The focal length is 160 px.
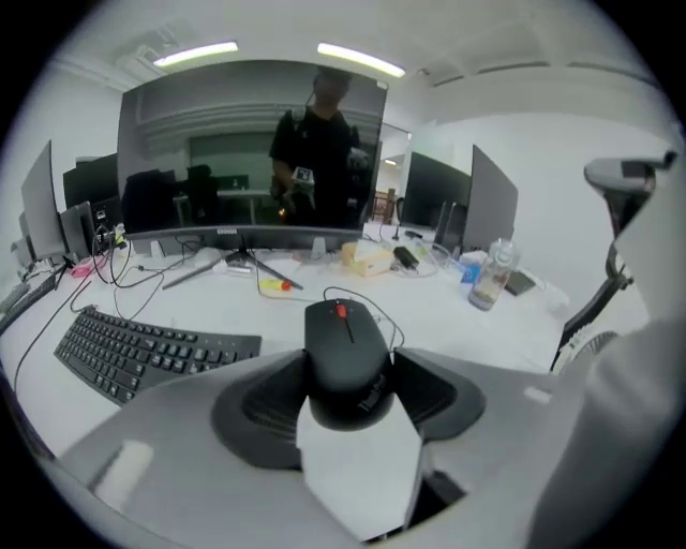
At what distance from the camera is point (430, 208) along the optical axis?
77.9cm

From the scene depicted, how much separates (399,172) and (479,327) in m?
3.268

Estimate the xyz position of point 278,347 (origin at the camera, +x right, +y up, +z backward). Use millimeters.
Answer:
(-94, -106, -206)

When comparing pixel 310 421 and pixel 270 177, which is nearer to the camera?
pixel 310 421

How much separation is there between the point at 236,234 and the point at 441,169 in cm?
95.7

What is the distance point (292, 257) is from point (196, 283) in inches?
9.40

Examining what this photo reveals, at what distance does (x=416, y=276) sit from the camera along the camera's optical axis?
0.465m

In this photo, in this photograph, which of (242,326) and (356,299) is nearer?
(242,326)

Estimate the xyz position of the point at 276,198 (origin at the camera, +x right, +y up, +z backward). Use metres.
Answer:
(-0.136, 0.147, -0.289)

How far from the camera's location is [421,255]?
0.634 meters

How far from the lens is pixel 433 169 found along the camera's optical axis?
69.0cm

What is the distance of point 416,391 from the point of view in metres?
0.083

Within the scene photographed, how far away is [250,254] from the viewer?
39.1 centimetres

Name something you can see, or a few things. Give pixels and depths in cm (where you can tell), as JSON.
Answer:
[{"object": "mouse", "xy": [346, 353], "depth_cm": 10.4}, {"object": "water bottle", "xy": [490, 272]}, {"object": "black keyboard", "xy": [140, 349]}]

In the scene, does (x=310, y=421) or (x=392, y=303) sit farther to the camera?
(x=392, y=303)

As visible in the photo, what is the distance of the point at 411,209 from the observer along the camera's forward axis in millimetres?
762

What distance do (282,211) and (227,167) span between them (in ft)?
0.452

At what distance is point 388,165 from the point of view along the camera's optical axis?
262.4 centimetres
